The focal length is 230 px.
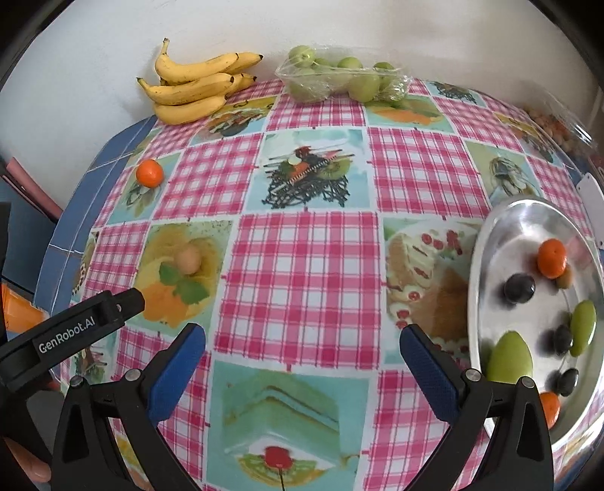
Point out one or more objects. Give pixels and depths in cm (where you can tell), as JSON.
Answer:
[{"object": "clear packet", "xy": [555, 128]}, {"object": "metal tray", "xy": [490, 241], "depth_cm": 13.4}, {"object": "orange fruit", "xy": [549, 409]}]

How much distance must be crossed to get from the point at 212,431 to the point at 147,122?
2.002ft

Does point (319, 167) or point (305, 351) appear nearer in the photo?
point (305, 351)

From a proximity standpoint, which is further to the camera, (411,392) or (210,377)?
(210,377)

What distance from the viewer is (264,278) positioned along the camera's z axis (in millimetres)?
179

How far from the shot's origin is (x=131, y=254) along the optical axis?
21.9 centimetres

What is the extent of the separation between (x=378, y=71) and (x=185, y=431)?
43.0cm

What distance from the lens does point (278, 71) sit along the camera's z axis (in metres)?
0.23

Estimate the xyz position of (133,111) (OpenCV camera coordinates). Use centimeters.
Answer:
(-43.5, -38.5, 38.9)

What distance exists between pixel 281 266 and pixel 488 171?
0.25 meters

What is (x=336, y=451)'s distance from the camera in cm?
11.6

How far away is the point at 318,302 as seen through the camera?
0.539 ft

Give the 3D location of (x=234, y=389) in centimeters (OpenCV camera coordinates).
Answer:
(-4.9, 9.6, 14.5)

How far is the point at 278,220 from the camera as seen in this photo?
19.9cm

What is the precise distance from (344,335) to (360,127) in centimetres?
22.5

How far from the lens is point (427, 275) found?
157mm

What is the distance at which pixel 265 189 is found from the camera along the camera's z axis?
0.714ft

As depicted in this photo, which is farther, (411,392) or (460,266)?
(460,266)
